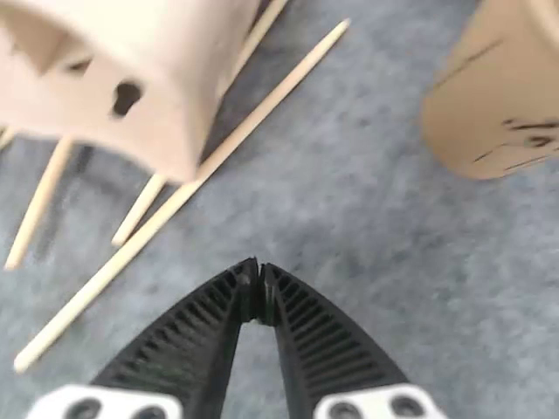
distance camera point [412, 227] Depth: 16.5 cm.
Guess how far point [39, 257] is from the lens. 15.4 cm.
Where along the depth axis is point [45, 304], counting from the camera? 15.0 cm from the camera.
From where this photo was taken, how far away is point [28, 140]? Around 16.4 cm.
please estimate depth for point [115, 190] Estimated at 16.1 cm.
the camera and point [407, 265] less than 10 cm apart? No
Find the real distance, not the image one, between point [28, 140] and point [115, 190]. Straight line: 4.2 cm.
